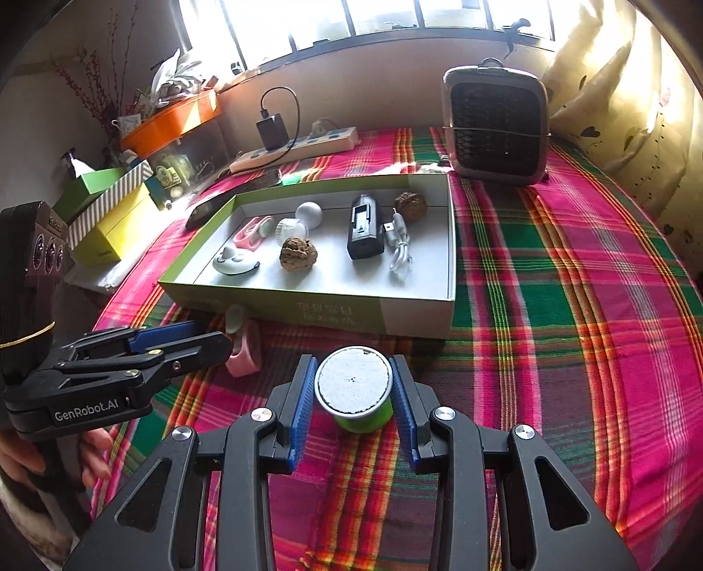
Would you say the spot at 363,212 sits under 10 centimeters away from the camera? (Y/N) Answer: N
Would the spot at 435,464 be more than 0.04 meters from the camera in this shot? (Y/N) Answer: Y
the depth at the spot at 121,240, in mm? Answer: 379 millimeters from the camera.
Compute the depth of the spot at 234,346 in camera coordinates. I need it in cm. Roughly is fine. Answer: 15 centimeters from the camera.
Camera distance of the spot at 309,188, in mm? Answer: Estimated at 259 millimeters.
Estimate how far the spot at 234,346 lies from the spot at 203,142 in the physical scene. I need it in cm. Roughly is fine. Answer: Just about 61 centimeters.
